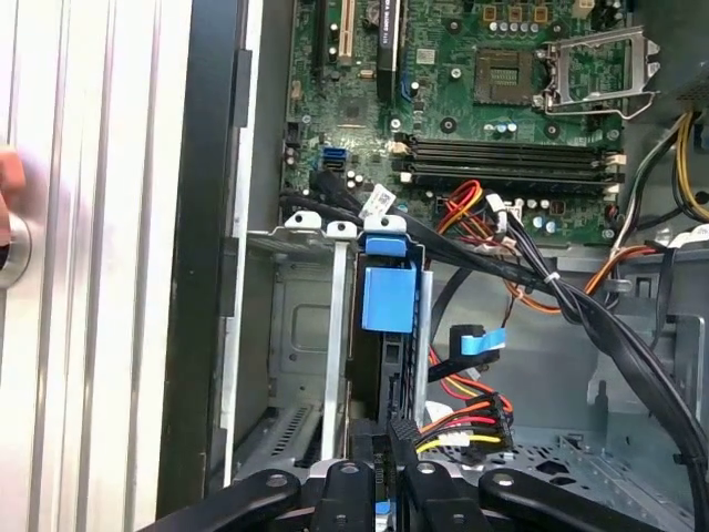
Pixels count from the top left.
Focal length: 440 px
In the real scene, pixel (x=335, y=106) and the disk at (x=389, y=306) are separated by 20.0 cm, point to point.
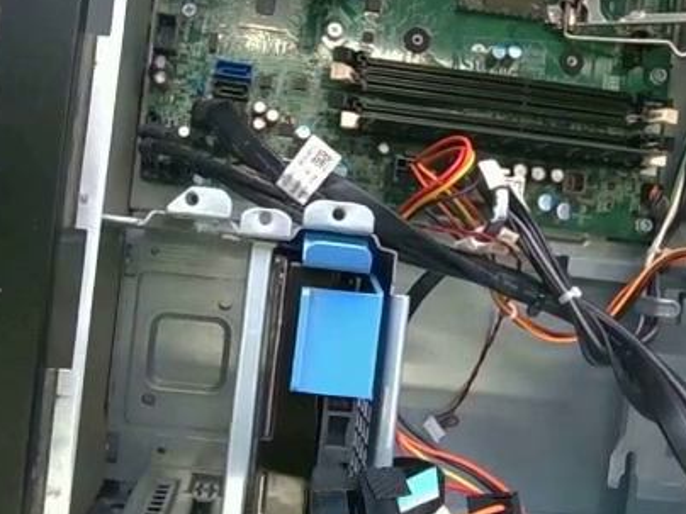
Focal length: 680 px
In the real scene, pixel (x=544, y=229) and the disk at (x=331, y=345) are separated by 18.8 cm, point to point.
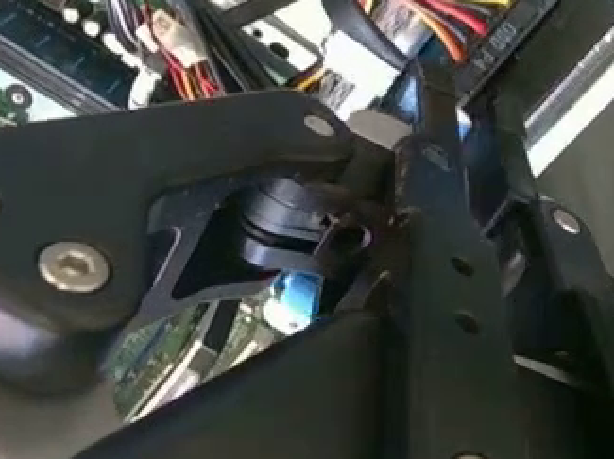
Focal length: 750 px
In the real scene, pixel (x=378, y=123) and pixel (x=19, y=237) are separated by 6.8 cm, point to point.
